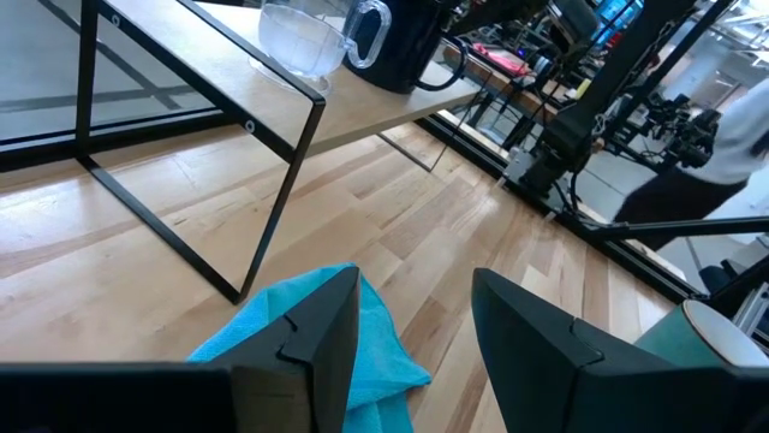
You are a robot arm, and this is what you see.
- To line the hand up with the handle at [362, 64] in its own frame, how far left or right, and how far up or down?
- Aligning the claw with the handle at [362, 64] in gripper coordinates takes 0.030 m to the left and 0.066 m up.
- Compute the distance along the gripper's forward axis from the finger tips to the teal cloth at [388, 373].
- 0.150 m from the fingertips.
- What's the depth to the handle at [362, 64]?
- About 0.293 m.
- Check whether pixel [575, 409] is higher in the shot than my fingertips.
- No.
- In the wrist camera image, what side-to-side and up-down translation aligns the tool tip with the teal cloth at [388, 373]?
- Correction is 0.010 m to the left and 0.162 m down.
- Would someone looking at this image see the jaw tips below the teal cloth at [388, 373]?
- No.
